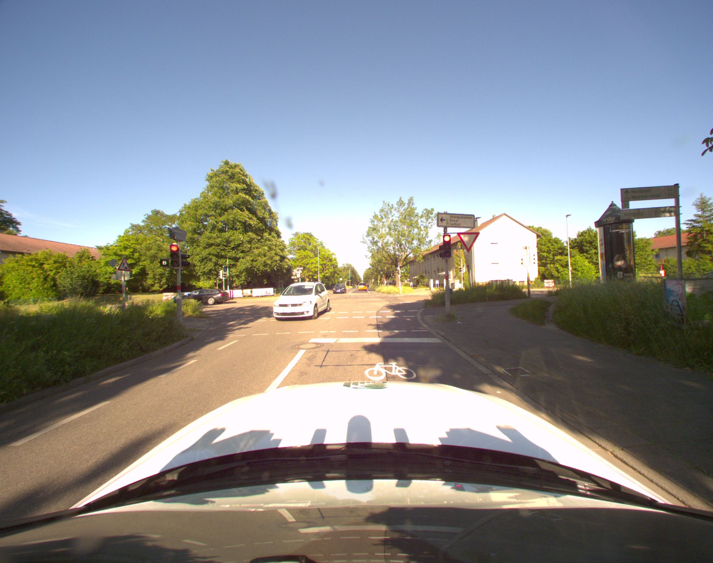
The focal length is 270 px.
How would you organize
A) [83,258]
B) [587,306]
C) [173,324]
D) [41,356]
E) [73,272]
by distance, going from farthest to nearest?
[83,258], [73,272], [173,324], [587,306], [41,356]

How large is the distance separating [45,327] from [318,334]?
19.0ft

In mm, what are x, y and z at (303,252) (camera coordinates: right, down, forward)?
(-11373, -5261, 52071)

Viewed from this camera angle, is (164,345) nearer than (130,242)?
Yes

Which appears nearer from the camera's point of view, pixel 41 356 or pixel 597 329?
pixel 41 356

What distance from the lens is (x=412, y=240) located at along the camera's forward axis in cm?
3391

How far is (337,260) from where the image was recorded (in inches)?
2168

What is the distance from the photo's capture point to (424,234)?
3708 centimetres

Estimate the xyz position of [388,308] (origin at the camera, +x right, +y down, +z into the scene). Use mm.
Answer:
(1477, 1536, 14729)

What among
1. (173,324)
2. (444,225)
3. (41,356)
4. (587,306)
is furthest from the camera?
(444,225)

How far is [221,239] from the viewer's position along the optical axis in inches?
1150

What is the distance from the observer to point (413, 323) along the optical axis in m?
9.41

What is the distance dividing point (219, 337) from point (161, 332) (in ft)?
5.06

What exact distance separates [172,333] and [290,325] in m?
3.50

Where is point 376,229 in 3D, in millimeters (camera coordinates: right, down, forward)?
(2046, -6832, 36806)

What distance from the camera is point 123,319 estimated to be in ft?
21.0

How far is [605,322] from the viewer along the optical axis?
567cm

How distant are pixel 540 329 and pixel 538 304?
10.7 feet

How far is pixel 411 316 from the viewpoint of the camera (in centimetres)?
1129

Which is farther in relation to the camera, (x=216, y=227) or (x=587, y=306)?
(x=216, y=227)

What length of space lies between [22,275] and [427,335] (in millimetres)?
44993

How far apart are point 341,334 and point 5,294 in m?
44.3

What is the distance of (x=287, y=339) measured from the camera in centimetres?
717
